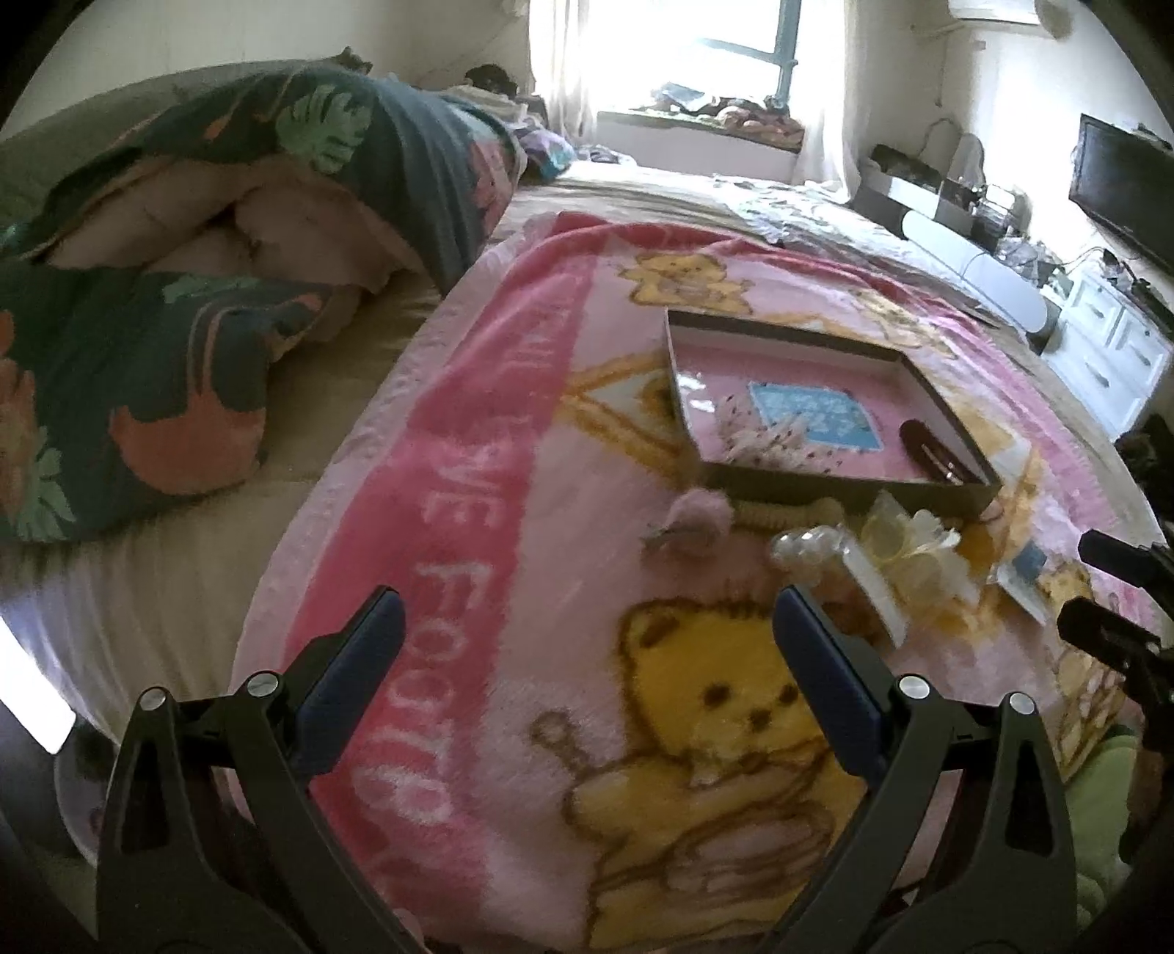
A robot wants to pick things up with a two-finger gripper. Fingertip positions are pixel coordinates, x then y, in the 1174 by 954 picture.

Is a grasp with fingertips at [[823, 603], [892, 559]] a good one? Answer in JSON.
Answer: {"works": false, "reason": "blocked"}

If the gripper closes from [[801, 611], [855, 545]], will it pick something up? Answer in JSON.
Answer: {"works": true}

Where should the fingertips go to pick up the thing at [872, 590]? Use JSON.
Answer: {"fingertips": [[801, 525], [854, 647]]}

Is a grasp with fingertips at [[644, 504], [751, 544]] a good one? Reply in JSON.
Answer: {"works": true}

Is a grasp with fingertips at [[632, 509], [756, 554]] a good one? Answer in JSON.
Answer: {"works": true}

